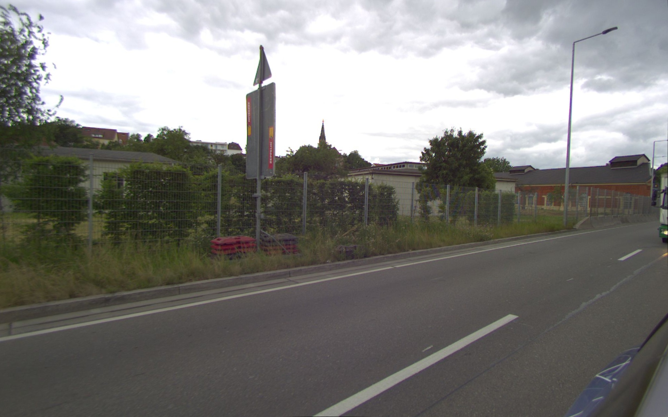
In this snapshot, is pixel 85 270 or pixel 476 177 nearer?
pixel 85 270

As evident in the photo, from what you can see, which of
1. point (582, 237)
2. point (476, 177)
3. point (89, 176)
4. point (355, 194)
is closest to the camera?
point (89, 176)

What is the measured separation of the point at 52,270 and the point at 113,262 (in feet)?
2.80

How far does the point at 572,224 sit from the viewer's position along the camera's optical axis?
21.3m

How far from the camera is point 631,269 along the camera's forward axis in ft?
27.0

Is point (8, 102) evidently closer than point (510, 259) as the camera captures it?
No

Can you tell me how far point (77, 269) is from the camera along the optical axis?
5343 mm

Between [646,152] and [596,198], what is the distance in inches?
1895

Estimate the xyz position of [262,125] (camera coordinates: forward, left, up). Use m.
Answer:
(7.97, 1.55, 1.76)

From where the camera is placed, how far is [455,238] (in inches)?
478

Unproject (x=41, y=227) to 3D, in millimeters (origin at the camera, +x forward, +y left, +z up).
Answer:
(5937, 4958, -378)

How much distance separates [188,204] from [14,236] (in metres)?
3.29

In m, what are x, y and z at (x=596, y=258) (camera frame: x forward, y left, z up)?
(9.84, -7.61, -1.48)

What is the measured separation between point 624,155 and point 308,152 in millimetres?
64528

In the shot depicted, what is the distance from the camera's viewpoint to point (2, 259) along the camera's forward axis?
4.84 metres

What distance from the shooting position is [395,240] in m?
9.97

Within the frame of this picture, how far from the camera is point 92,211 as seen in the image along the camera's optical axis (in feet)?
24.6

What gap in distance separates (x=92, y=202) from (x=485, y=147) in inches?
1108

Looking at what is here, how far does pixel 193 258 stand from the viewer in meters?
6.49

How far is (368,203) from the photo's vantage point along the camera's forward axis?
11345 millimetres

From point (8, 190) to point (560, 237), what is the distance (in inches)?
753

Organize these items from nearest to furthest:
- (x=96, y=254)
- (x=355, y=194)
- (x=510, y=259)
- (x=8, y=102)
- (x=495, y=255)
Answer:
(x=96, y=254)
(x=510, y=259)
(x=495, y=255)
(x=355, y=194)
(x=8, y=102)

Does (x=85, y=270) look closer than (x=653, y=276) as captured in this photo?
Yes
